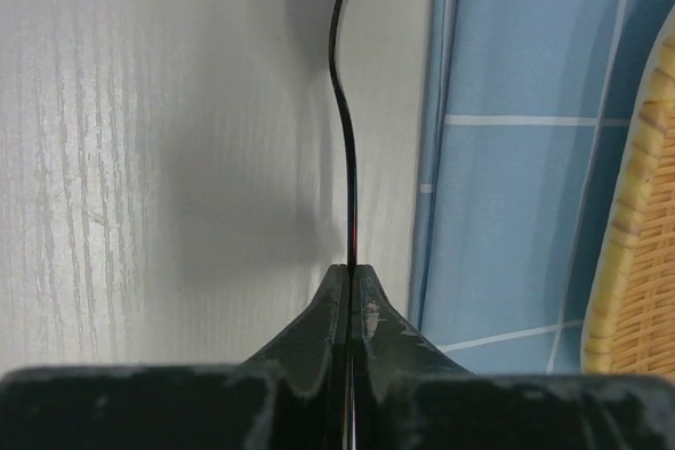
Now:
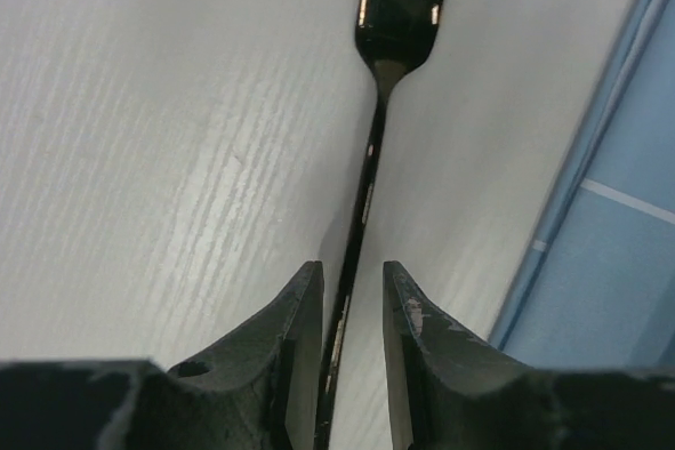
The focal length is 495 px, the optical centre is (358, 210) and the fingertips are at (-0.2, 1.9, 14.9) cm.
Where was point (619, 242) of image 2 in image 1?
[493, 158]
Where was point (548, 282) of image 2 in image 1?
[444, 218]
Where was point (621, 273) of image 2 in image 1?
[503, 184]
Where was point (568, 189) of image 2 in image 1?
[434, 129]
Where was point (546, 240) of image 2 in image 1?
[430, 181]
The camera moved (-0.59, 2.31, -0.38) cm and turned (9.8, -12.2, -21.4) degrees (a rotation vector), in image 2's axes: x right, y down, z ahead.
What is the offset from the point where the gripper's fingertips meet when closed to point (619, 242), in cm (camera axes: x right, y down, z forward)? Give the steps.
Match in image 1: (493, 158)
Lens distortion: small
Corrected for the turn = (493, 158) rotated by (-9.8, 12.2, 21.4) degrees = (609, 319)
Parallax in y = 319 - 242 = 77 px
Pixels from centre = 319 - 210 = 109 px
Depth = (focal length * move down - pixels from centre * move ahead) / parallax = (495 * 2.31 - 109 * (-0.38)) / 77 = (1143.45 - (-41.42)) / 77 = 1184.87 / 77 = 15.4 cm
Right of the camera = (x - centre x) * depth / focal length = (619 - 358) * 15.4 / 495 = 8.1 cm
Down from the camera = (y - centre y) * depth / focal length = (242 - 210) * 15.4 / 495 = 1.0 cm
Offset = (right, down, depth) - fingertips = (8.1, 1.0, 15.4) - (-0.2, 1.9, 14.9) = (8.3, -0.9, 0.5) cm
Between the fingers? no
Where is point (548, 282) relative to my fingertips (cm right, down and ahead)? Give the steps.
Match in image 1: (444, 218)
Lens distortion: small
Corrected for the turn = (444, 218) rotated by (-9.8, 12.2, 21.4) degrees = (533, 360)
Parallax in y = 360 - 282 = 78 px
Pixels from centre = 360 - 210 = 150 px
Depth = (focal length * move down - pixels from centre * move ahead) / parallax = (495 * 2.31 - 150 * (-0.38)) / 78 = (1143.45 - (-57)) / 78 = 1200.45 / 78 = 15.4 cm
Right of the camera = (x - centre x) * depth / focal length = (548 - 358) * 15.4 / 495 = 5.9 cm
Down from the camera = (y - centre y) * depth / focal length = (282 - 210) * 15.4 / 495 = 2.2 cm
Offset = (right, down, depth) - fingertips = (5.9, 2.2, 15.4) - (-0.2, 1.9, 14.9) = (6.1, 0.3, 0.5) cm
Between the fingers? no
